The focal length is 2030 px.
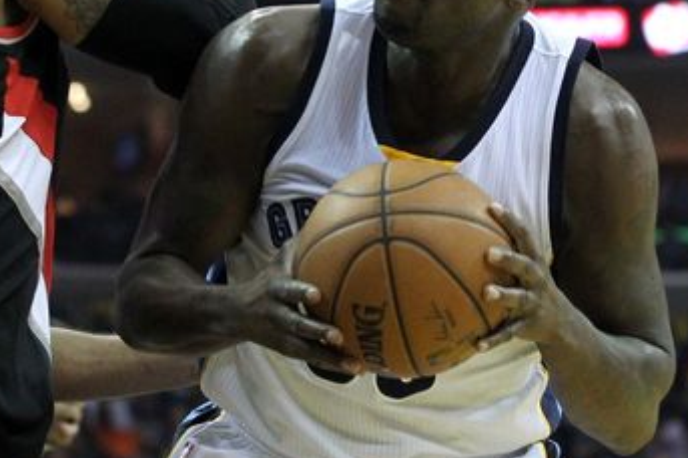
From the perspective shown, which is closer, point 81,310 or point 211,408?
point 211,408

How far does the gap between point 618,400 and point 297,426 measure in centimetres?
61

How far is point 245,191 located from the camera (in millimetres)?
3822

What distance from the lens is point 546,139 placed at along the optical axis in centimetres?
379

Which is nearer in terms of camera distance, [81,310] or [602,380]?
[602,380]

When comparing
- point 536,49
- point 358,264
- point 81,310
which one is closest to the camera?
point 358,264

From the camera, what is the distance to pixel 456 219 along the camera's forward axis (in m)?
3.30

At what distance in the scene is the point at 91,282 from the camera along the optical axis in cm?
2096

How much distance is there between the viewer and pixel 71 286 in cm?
2098

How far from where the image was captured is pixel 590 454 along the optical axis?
18.4 m

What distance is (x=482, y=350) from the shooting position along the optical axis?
132 inches

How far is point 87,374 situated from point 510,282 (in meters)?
1.57

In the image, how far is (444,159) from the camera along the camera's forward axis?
377 centimetres

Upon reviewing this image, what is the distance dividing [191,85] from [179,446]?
814 mm

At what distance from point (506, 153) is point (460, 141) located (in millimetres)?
89

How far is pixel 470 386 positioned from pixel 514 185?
395 mm

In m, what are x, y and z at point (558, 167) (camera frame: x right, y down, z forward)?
(0.40, -0.11, 3.78)

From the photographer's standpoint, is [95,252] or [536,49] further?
[95,252]

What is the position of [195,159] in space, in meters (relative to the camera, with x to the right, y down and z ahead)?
(-0.28, -0.13, 3.78)

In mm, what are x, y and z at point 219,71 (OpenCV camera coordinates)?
(-230, -291, 3748)

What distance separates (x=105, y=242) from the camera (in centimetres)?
2110

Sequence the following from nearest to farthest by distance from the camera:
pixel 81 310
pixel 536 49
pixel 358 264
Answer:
1. pixel 358 264
2. pixel 536 49
3. pixel 81 310

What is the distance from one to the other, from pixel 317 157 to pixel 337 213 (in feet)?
1.49
